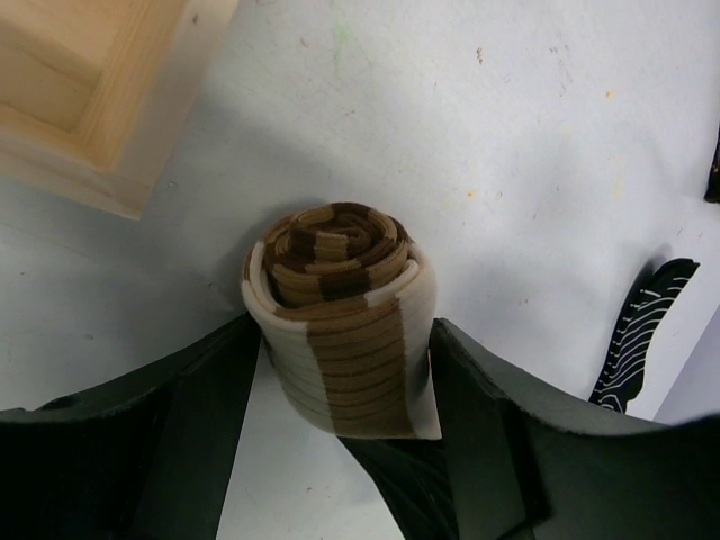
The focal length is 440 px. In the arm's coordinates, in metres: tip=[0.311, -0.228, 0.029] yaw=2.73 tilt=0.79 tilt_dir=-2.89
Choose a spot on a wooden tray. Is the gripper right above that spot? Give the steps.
Wooden tray: pixel (101, 78)
Going straight down, the gripper lands at: (340, 325)
Offset right in the image ≈ -0.055 m
Offset up in the image ≈ 0.078 m
Image right, in the arm's axes = (cos(yaw), sin(yaw)) = (cos(2.73), sin(2.73)) = (-0.916, 0.400)
Image up, in the arm's axes = (-sin(yaw), cos(yaw)) = (-0.400, -0.916)
Move = offset right × image right + offset up × image up = -0.055 × (-0.916, 0.400) + 0.078 × (-0.400, -0.916) = (0.019, -0.093) m
New position = tip + move = (0.311, -0.228) + (0.019, -0.093) = (0.330, -0.321) m
Length of the move = √(0.019² + (-0.093)²) = 0.095 m
Lined up (within 0.02 m)? 0.095 ≥ 0.02, so no
